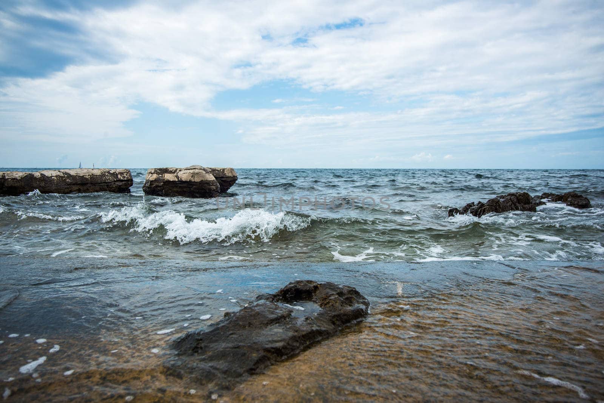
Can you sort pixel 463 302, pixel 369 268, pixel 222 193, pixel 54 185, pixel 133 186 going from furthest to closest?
pixel 133 186 → pixel 222 193 → pixel 54 185 → pixel 369 268 → pixel 463 302

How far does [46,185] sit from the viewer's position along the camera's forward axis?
12.3 m

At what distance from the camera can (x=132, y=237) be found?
6766 mm

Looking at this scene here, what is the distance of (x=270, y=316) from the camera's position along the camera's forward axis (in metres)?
2.31

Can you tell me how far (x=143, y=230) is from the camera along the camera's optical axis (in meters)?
7.15

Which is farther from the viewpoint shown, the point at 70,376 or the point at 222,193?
the point at 222,193

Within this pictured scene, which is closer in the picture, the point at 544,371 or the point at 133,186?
the point at 544,371

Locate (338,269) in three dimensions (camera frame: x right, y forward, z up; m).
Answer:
(0.49, 4.31, -0.92)

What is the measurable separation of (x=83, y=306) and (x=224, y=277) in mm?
1405

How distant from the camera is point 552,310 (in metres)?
2.78

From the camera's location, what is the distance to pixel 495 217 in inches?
352

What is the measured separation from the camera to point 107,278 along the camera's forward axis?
3.68 meters

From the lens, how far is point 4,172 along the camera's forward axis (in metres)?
12.3

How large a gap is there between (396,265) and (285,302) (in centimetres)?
230

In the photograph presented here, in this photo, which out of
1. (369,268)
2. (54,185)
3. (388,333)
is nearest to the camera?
(388,333)

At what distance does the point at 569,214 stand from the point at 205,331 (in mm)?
11105

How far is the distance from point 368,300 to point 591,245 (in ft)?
18.3

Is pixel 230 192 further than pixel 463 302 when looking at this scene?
Yes

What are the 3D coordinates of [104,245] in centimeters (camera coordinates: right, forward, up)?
(-369, 599, -81)

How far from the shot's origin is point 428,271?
4.13m

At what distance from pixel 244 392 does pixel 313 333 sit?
703mm

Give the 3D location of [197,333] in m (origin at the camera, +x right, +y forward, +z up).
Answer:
(-0.71, 2.17, -0.89)

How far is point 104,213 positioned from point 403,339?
8.60 m
